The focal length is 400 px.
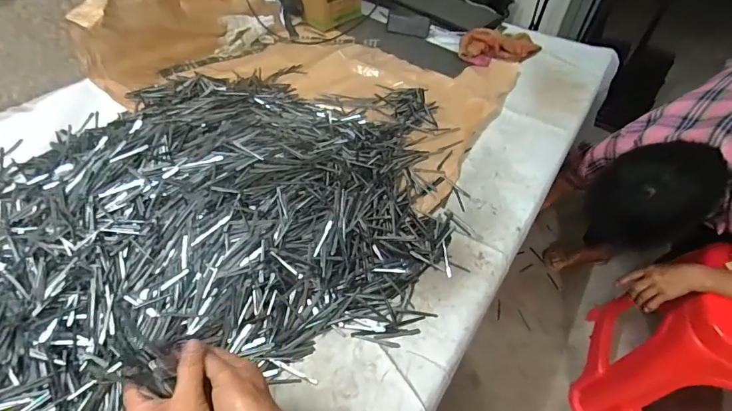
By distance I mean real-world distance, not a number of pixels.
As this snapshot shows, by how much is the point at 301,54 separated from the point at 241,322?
825mm

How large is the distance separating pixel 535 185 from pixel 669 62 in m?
1.807

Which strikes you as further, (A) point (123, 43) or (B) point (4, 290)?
(A) point (123, 43)

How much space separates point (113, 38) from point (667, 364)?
1.497 m

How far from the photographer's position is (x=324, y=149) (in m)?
0.787

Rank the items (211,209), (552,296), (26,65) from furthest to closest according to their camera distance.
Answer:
(552,296) → (26,65) → (211,209)

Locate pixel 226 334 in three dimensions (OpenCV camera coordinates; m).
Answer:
(-0.190, 0.175, 0.542)

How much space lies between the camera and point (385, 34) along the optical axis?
1.174 meters

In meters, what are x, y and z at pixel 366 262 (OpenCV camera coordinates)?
(0.002, 0.091, 0.638)

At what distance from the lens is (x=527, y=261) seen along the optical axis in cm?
141.2

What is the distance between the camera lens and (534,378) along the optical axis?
3.796ft

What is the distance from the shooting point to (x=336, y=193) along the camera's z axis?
694mm

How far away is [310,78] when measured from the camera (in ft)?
3.448

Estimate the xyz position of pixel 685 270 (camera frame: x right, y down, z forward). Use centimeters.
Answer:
(68.6, 13.9, 85.6)

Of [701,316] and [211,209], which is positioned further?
[701,316]

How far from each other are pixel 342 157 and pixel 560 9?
164.0cm

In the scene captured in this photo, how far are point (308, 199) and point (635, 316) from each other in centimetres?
124.8

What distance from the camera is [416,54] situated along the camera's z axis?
3.722ft

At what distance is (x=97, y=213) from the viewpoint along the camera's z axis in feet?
1.972

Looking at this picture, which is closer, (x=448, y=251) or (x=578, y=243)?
(x=448, y=251)

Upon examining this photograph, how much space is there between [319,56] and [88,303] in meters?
0.835

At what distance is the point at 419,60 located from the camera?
3.659 feet

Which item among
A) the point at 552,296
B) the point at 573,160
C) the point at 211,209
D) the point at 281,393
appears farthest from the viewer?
the point at 552,296
